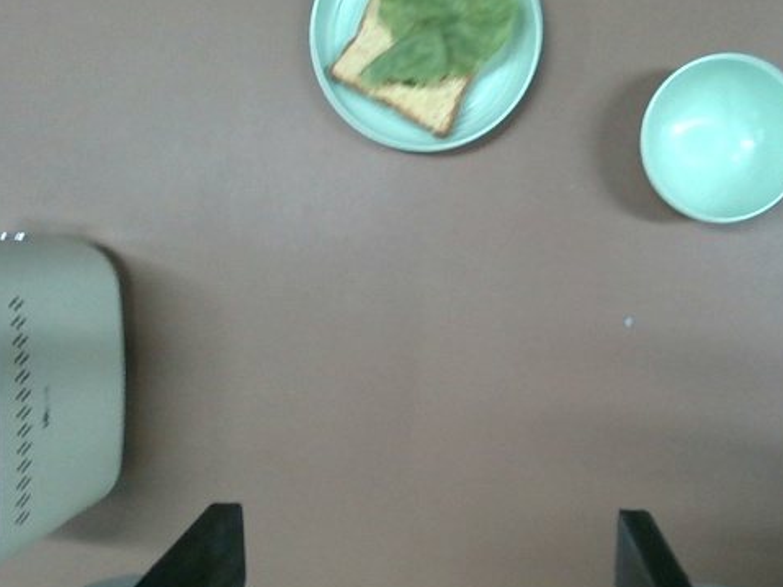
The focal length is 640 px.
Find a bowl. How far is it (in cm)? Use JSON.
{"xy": [724, 136], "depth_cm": 55.1}
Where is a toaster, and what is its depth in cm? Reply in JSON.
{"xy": [26, 378], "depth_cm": 46.1}
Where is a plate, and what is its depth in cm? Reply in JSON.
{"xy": [501, 76], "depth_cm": 55.7}
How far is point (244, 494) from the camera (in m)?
0.61
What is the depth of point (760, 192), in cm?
53.8
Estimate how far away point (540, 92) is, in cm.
56.7
